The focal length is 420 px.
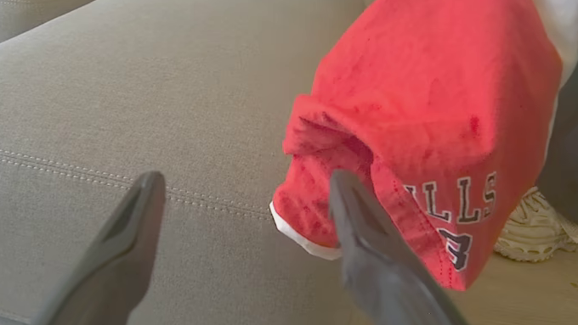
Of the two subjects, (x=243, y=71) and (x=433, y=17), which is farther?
(x=243, y=71)

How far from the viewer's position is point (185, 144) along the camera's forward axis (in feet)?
1.294

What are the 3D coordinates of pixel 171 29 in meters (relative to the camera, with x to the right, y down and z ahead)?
(-0.178, -0.200, 0.602)

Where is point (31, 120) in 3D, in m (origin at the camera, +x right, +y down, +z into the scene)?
(-0.260, -0.042, 0.398)

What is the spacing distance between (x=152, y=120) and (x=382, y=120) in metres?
0.303

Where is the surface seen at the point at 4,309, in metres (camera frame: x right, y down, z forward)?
(-0.334, 0.173, 0.471)

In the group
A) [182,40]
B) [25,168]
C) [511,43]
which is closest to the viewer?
[511,43]

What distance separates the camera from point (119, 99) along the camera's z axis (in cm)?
43.2

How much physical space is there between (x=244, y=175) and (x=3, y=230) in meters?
0.250

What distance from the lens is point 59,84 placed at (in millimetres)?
439

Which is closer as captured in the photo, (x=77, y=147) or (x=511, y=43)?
(x=511, y=43)

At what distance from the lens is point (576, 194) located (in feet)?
2.655

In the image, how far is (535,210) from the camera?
0.870 meters

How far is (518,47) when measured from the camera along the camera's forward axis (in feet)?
0.518

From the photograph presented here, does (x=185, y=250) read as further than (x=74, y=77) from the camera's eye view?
No

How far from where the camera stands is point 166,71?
0.489 m

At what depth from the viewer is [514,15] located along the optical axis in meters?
0.161

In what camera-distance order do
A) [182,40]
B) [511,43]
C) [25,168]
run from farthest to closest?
[182,40] > [25,168] > [511,43]

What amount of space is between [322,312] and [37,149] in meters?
0.314

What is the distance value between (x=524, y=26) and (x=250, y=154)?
272mm

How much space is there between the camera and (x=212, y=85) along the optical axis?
0.479m

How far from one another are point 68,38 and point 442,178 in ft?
1.788

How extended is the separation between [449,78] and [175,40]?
48.6 centimetres
